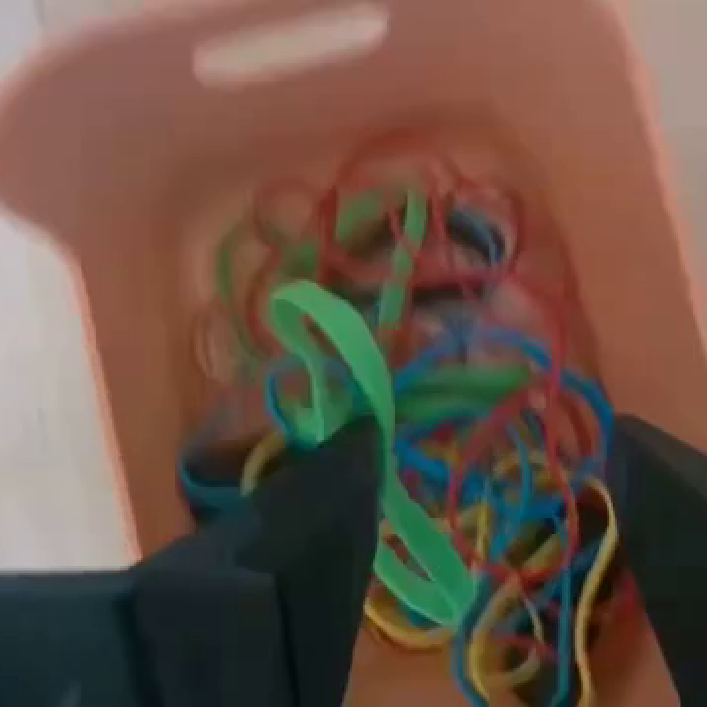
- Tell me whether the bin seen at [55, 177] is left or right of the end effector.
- Left
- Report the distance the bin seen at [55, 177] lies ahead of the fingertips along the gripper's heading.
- 0.064 m
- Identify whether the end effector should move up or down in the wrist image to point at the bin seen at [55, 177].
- Up
